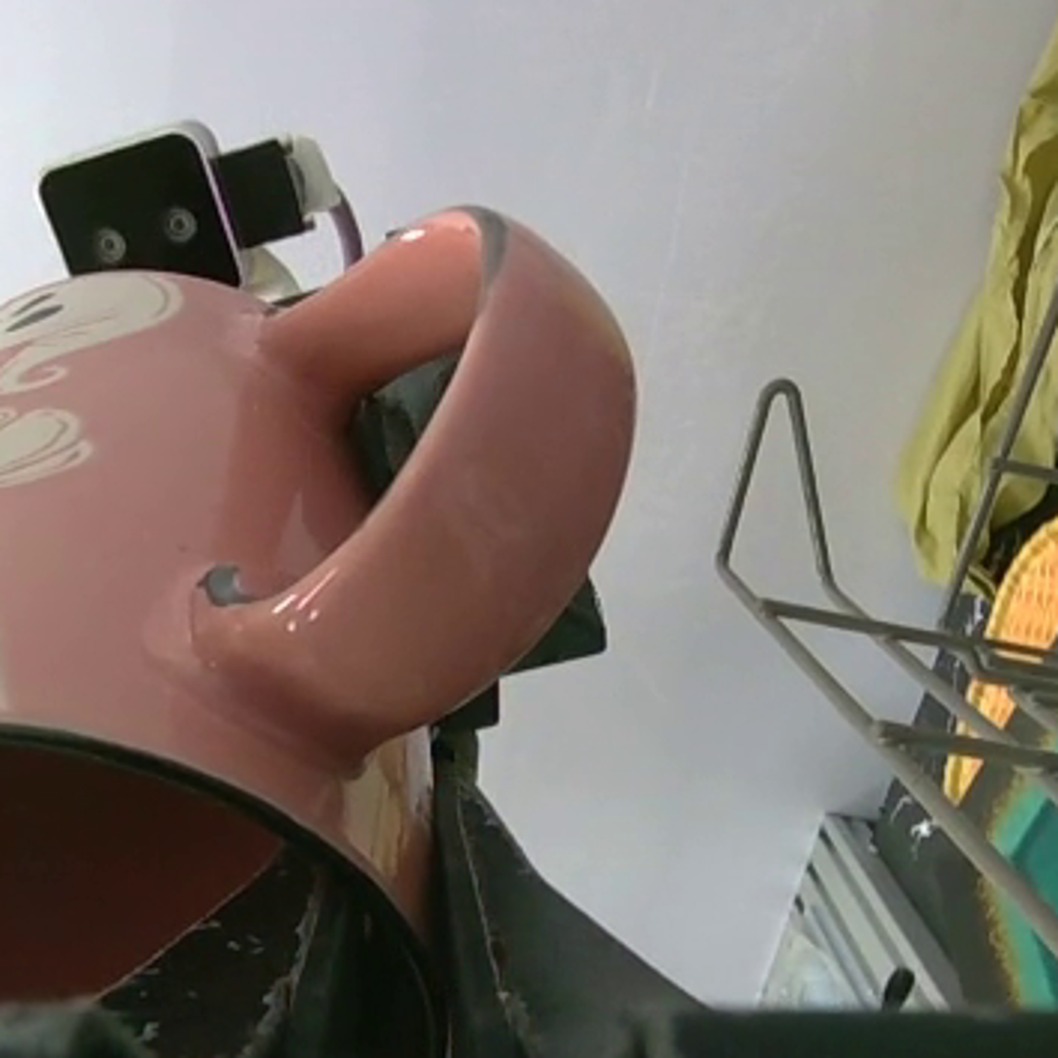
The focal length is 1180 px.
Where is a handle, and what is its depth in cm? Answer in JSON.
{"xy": [461, 569], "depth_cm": 10.0}
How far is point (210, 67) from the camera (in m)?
0.68
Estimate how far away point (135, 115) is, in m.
0.69
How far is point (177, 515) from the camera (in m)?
0.12
